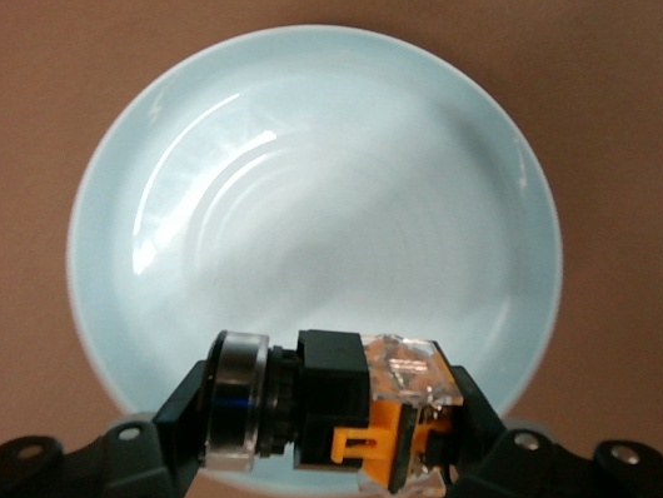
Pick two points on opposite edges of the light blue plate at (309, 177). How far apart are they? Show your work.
True size ≈ 18.0 cm
Opposite edges: (71, 218), (556, 218)
Apparent size = 556 − 71 = 485 px
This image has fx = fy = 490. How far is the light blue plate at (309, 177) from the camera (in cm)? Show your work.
Depth = focal length × true size / apparent size = 490 × 18.0 / 485 = 18.2 cm
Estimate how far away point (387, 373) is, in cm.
12.8
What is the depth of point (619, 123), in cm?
19.8
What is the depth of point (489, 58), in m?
0.191
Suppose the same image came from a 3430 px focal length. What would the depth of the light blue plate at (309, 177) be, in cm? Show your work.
Depth = focal length × true size / apparent size = 3430 × 18.0 / 485 = 127.3 cm
